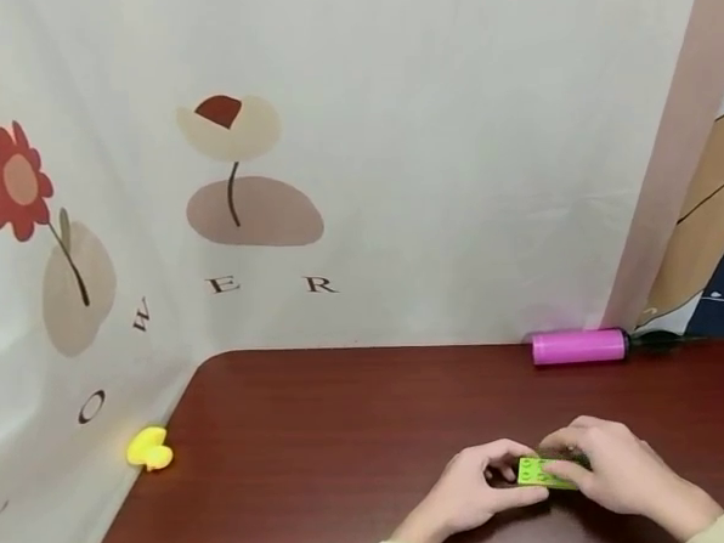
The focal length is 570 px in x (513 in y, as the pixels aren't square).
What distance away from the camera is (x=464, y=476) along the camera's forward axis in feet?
1.836

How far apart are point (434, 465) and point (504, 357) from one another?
20.3 cm

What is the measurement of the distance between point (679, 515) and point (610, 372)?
0.958ft

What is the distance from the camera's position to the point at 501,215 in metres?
0.607

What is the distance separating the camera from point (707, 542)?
0.390 meters

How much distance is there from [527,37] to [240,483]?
601 millimetres

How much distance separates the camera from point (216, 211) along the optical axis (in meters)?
0.685

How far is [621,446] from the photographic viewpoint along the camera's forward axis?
484 mm

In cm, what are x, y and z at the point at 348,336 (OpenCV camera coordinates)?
(-1.7, 9.9, 81.1)

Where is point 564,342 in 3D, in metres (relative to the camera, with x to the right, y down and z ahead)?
(0.257, 0.101, 0.701)

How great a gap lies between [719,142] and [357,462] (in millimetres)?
552

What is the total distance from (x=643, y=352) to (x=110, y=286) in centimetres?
62.9

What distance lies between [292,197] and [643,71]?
0.377m

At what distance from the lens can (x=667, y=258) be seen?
0.616 m

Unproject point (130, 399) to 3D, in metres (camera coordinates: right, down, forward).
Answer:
(-0.249, 0.159, 0.705)

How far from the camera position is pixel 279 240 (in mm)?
702

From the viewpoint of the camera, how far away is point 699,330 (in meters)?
0.689

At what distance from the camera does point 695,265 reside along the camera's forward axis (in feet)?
2.043
